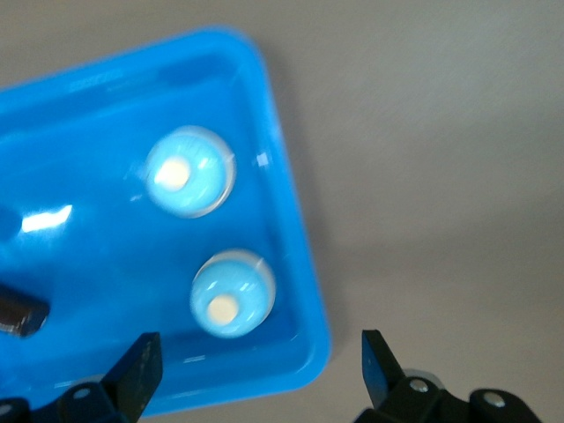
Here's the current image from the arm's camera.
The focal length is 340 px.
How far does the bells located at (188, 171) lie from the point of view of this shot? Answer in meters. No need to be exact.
0.23m.

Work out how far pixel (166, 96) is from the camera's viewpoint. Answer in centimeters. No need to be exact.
26cm.

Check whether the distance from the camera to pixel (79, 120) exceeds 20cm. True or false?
True.

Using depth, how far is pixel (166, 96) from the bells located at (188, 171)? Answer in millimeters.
77mm.

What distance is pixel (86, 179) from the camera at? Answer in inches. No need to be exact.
11in.

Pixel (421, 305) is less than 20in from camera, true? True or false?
True.

